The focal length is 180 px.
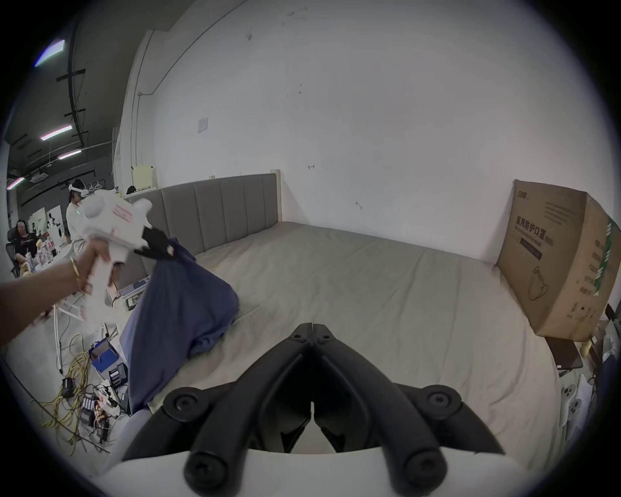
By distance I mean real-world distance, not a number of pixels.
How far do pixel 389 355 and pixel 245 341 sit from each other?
325 mm

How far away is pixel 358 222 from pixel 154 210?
1069 millimetres

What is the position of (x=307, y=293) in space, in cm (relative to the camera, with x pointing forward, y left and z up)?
(54.8, 0.7, -13.6)

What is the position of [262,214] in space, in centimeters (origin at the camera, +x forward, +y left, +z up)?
(116.7, 30.9, 22.6)

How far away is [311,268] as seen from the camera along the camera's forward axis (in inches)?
27.38

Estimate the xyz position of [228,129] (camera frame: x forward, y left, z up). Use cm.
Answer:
(136.0, 74.7, 109.8)

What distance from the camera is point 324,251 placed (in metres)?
0.844

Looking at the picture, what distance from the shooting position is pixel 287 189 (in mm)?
1269

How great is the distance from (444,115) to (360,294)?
0.981 m

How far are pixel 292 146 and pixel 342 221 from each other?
0.623 m

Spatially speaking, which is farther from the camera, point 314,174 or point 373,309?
point 314,174

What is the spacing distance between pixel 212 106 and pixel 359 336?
226.1cm

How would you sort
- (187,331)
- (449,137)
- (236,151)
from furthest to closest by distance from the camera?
(236,151), (449,137), (187,331)

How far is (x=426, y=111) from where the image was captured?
0.649m

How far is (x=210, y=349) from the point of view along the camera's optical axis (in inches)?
13.34

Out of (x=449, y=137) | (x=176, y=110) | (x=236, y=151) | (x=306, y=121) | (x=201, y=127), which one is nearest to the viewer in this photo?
(x=449, y=137)

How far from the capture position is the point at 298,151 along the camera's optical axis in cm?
112.3

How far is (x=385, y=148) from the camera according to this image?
2.797 feet

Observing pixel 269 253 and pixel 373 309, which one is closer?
pixel 373 309

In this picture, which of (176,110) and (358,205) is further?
(176,110)

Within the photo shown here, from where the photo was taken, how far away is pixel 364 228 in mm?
1081

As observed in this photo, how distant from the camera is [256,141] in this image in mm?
1259

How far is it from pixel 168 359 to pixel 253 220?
935mm
